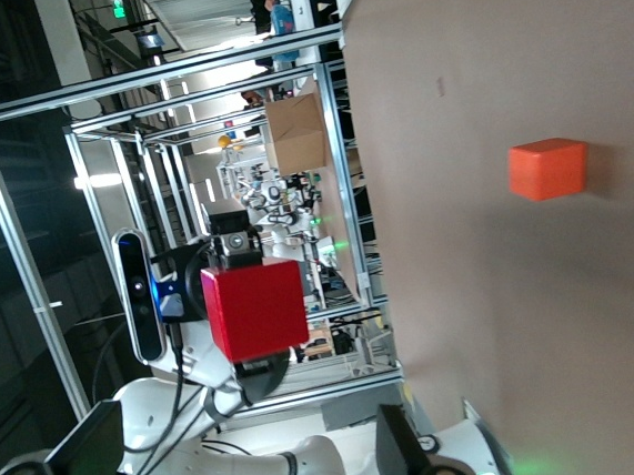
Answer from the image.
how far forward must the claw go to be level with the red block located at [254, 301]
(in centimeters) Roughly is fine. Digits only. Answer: 12
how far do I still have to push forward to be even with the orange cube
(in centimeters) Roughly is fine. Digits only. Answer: 26
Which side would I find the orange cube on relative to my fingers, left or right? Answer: right
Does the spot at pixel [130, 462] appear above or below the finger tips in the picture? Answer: below
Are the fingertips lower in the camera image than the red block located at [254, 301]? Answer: yes
